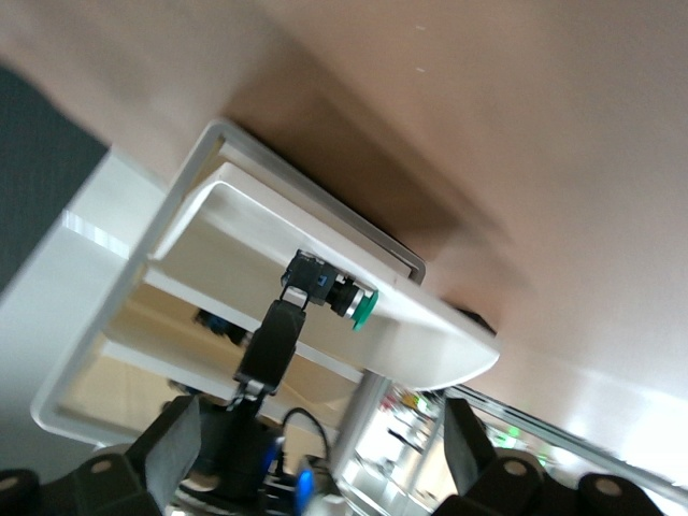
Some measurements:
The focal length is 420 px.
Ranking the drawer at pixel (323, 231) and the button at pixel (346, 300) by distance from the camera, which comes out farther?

button

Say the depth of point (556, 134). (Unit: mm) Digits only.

210

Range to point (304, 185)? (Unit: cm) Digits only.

41.2

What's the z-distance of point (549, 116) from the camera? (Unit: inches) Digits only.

7.9

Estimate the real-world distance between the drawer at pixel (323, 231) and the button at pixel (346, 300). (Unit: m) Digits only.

0.102

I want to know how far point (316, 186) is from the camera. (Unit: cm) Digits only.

42.0

